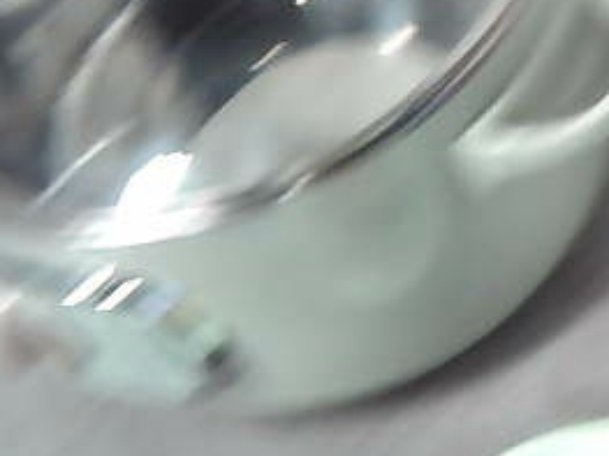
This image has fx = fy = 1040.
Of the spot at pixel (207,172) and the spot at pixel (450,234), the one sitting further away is the spot at pixel (207,172).
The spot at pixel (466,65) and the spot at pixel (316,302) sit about 0.082 m from each other.
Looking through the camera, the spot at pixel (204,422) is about 0.410 m away.
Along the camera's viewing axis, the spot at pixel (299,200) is 0.284 m out.
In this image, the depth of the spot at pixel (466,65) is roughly 0.284 m.
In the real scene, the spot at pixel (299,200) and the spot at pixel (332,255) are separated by 0.024 m, point to point.
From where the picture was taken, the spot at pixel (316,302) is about 0.314 m away.
